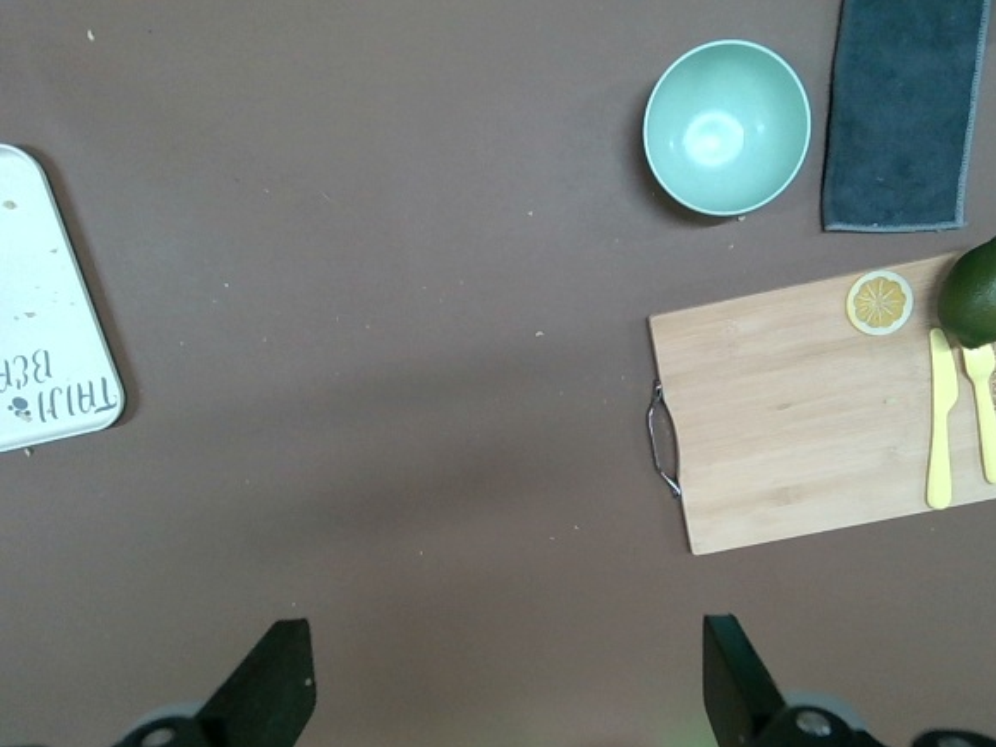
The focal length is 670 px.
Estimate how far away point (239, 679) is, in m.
0.12
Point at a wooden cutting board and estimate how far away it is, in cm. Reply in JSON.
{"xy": [799, 412], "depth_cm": 61.2}
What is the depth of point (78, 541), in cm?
65.8
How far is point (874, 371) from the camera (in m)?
0.60
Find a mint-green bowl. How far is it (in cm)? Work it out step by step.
Position in the image: (727, 115)
Edges: (727, 40), (727, 215)
Span in pixels = 215 − 40 = 175 px
Real span ≈ 13.7 cm
Distance from the camera = focal length × real span / span in pixels = 670 × 13.7 / 175 = 52.5 cm
